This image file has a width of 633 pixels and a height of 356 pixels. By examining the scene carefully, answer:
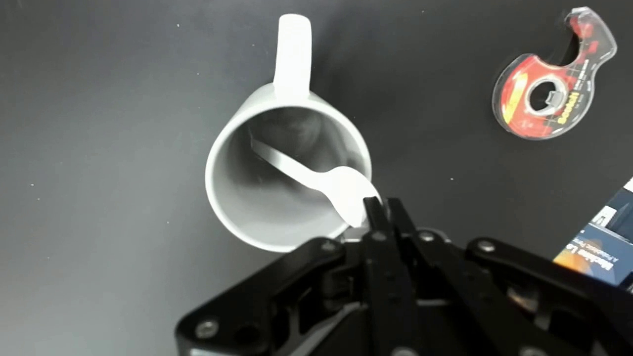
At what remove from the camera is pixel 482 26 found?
267 millimetres

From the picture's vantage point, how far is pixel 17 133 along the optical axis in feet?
1.094

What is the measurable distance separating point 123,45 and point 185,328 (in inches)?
11.26

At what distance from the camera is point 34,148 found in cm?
33.8

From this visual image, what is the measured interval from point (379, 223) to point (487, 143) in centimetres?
20.4

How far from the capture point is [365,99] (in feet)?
0.969

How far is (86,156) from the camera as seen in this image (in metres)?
0.337

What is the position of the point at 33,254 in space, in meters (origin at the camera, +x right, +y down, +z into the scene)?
(-0.303, 0.080, 0.388)

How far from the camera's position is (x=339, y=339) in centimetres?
8.5

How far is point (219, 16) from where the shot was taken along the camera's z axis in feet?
0.921

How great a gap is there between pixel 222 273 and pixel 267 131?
0.169m

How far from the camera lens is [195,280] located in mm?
384

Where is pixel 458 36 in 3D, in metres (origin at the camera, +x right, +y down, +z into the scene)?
(0.105, -0.107, 0.271)

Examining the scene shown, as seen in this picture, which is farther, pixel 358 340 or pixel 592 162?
pixel 592 162

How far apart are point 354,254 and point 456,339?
0.154 feet

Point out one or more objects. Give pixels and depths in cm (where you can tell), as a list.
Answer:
- white cup [293, 54]
- red tape dispenser [538, 101]: 27.4 cm
- white spoon [345, 190]: 18.4 cm

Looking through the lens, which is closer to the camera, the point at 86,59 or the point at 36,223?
the point at 86,59

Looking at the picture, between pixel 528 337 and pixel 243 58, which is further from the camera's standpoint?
pixel 243 58
